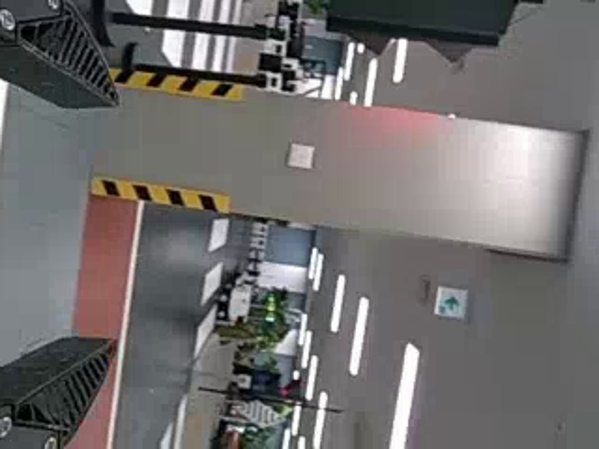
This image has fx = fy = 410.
### How far is the point at <470, 356> beyond the point at <541, 178> as seen from the camera, in meters?
0.80 m

### I want to know how far the point at <321, 279> is from the camera. Report lengths in meters.
7.61 m

### Between the point at <455, 272> and the point at <579, 30>, which is further from where the shot was taken?
The point at <455, 272>

### What's the straight distance from the point at <234, 318> over to the point at <579, 30>, in meters?
6.22 m

### Looking at this photo, what's the depth of the point at <234, 318>, in meters?
7.24 m

### please estimate depth for the point at <380, 154>
Report lengths in meters.
2.19 m

